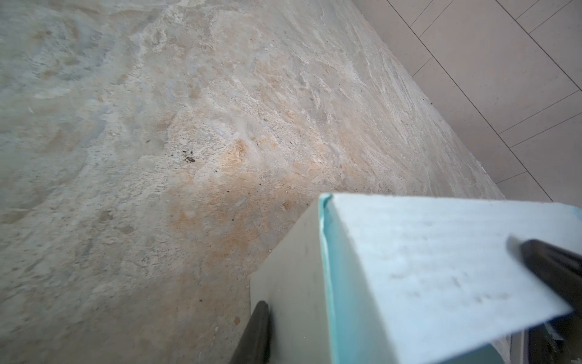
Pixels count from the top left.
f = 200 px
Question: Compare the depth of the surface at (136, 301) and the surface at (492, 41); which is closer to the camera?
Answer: the surface at (136, 301)

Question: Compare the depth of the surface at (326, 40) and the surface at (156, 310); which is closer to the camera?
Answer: the surface at (156, 310)

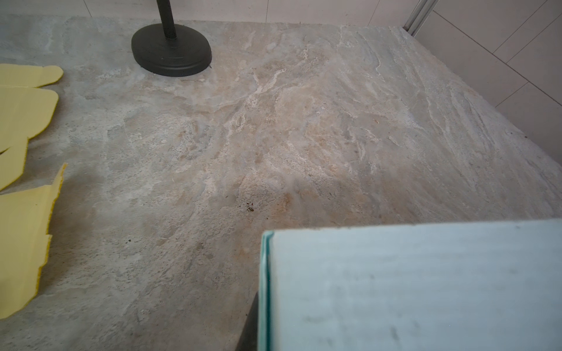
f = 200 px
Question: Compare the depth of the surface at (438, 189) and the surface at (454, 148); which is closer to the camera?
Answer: the surface at (438, 189)

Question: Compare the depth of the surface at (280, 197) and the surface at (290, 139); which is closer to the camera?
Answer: the surface at (280, 197)

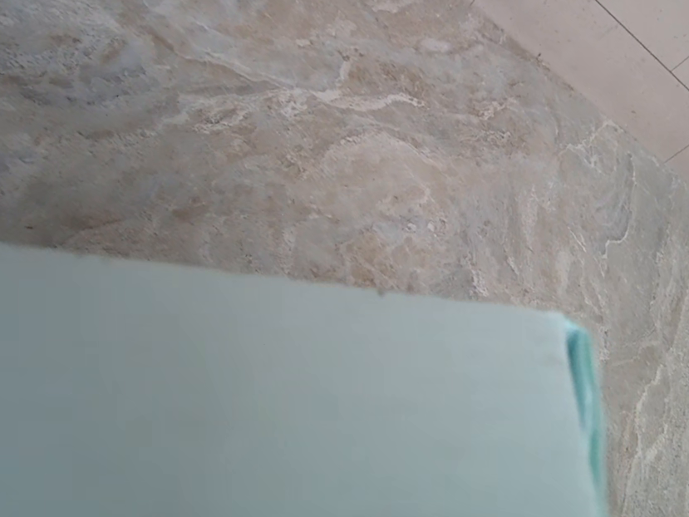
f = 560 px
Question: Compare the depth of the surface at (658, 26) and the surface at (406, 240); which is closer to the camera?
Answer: the surface at (406, 240)

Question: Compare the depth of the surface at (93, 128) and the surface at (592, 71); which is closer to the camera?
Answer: the surface at (93, 128)

